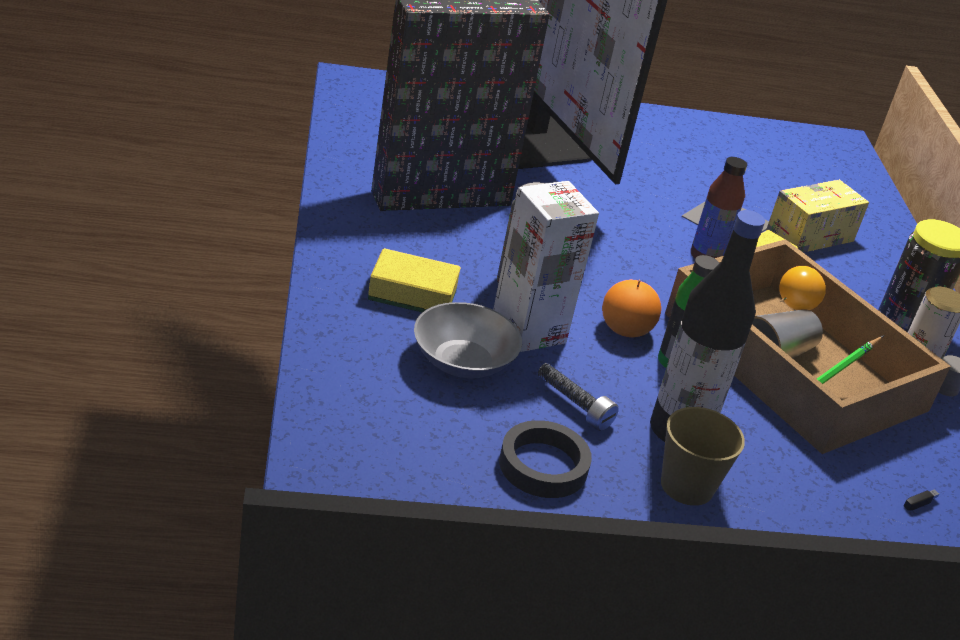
proximity winner the surface at (956, 218) vs the surface at (388, 459):
the surface at (388, 459)
measured distance the box at (456, 102) to the bottle at (712, 330):
54 cm
3D dist the surface at (113, 221) to the cylinder at (951, 377):
222 cm
depth reading for the bottle at (712, 330):
143 cm
line length the surface at (231, 445) to the surface at (797, 140):
129 cm
nearer to lens (the cylinder at (951, 377) / the surface at (836, 255)):
the cylinder at (951, 377)
the box at (456, 102) observed depth:
177 cm
depth of the surface at (113, 221):
326 cm
